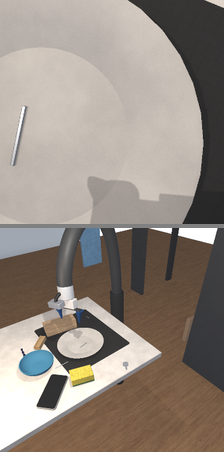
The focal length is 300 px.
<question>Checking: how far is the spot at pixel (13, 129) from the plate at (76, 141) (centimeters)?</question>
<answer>4.6 centimetres</answer>
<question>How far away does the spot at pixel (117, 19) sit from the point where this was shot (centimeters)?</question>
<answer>18.9 centimetres</answer>
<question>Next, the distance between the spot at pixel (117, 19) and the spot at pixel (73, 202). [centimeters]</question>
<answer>12.8 centimetres</answer>
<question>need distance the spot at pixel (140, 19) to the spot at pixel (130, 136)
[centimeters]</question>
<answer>7.8 centimetres</answer>
